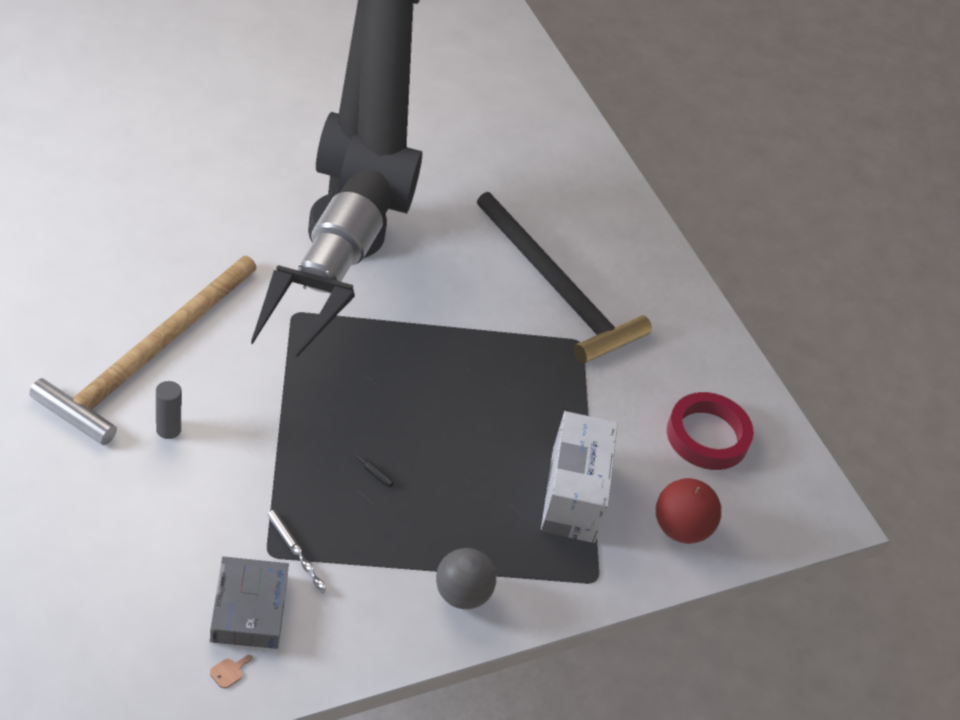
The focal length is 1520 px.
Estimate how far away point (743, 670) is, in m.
2.729
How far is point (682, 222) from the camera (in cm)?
349.8
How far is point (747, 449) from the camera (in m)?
1.870
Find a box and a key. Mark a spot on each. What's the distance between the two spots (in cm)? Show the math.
Box: at (580, 477), depth ≈ 173.0 cm
Key: at (228, 671), depth ≈ 158.3 cm
Gap in the image plane ≈ 42.2 cm
Depth gap = 173.0 - 158.3 = 14.7 cm
Distance = √(gap in the image plane² + depth gap²) = √(42.2² + 14.7²) = 44.7 cm
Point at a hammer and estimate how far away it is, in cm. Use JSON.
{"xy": [135, 359], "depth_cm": 181.2}
